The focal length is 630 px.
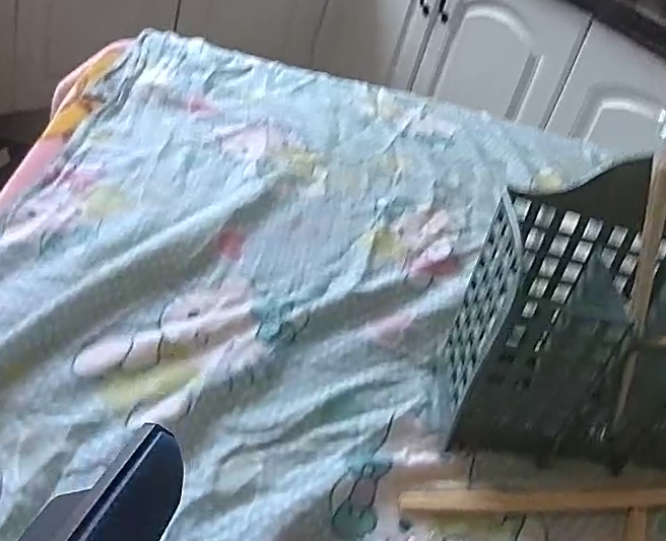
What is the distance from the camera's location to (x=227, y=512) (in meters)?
0.26

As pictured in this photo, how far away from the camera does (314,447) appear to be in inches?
11.79

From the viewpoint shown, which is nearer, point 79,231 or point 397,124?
point 79,231

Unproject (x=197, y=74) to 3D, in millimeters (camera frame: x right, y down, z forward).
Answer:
(-139, -193, 595)

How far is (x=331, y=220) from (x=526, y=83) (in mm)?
774

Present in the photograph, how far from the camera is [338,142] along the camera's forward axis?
559mm

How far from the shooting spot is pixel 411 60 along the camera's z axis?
1.35 m

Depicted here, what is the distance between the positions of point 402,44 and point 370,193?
3.248 ft

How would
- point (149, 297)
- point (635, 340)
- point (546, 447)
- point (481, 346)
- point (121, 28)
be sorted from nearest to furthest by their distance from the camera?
point (635, 340) < point (481, 346) < point (546, 447) < point (149, 297) < point (121, 28)

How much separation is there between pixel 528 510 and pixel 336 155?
34.7 centimetres

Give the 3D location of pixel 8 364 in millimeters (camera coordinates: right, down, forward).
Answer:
(-167, 47, 288)

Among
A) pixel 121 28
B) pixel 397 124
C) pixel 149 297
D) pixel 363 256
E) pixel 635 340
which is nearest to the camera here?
pixel 635 340

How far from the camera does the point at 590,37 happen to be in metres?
0.93

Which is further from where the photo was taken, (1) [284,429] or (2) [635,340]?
(1) [284,429]

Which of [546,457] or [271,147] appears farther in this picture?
[271,147]

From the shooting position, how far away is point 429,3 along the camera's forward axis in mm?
1266

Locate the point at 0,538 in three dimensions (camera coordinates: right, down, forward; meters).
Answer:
(-0.143, 0.110, 0.218)

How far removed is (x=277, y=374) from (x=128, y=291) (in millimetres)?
100

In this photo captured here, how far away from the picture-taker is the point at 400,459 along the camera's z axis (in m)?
0.30

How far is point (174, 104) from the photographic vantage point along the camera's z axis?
548mm

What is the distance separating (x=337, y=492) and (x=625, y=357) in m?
0.15

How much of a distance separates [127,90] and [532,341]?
0.44 m

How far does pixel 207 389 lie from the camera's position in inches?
12.18
